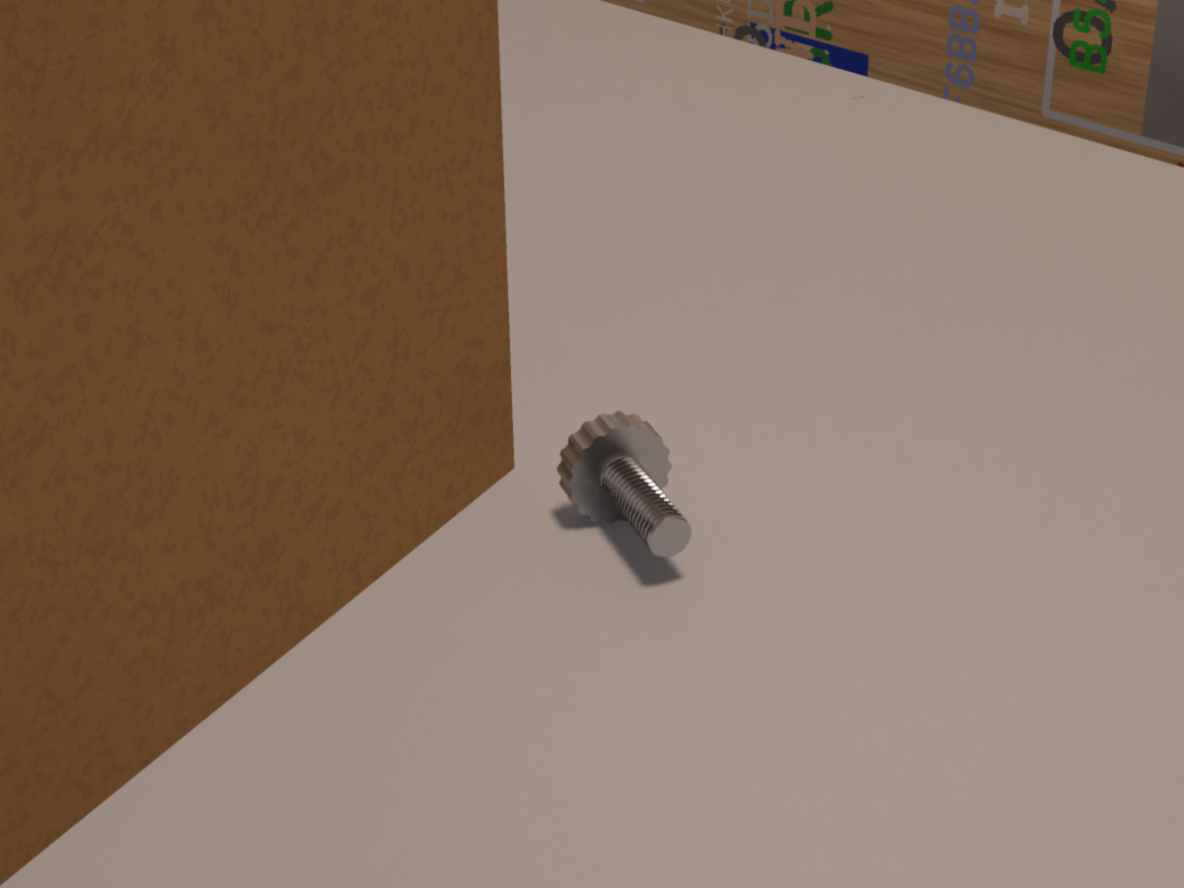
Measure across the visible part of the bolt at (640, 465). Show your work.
Real size ≈ 2.3 cm
Endpoints: (610, 523), (658, 434)
Apparent size = sqrt((658 - 610)^2 + (523 - 434)^2) = 101 px
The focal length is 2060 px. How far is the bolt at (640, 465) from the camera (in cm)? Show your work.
Depth = focal length * real size / apparent size = 2060 * 2.3 / 101 = 46.9 cm
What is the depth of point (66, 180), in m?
0.323
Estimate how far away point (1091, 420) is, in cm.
48.6
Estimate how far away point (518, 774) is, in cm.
37.6
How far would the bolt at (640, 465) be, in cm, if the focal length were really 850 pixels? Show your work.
Depth = focal length * real size / apparent size = 850 * 2.3 / 101 = 19.4 cm
